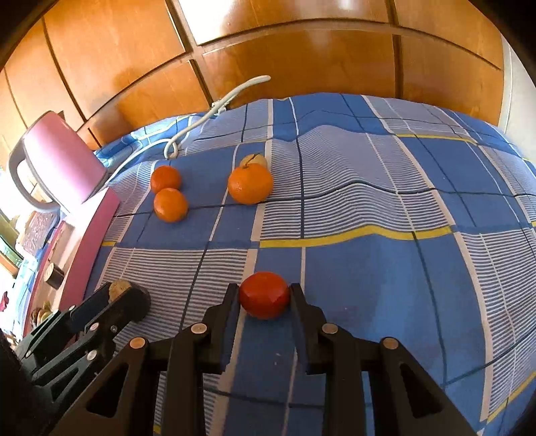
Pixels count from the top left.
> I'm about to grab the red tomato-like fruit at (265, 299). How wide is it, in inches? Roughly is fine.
1 in
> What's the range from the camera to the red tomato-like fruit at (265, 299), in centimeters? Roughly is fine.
11 cm
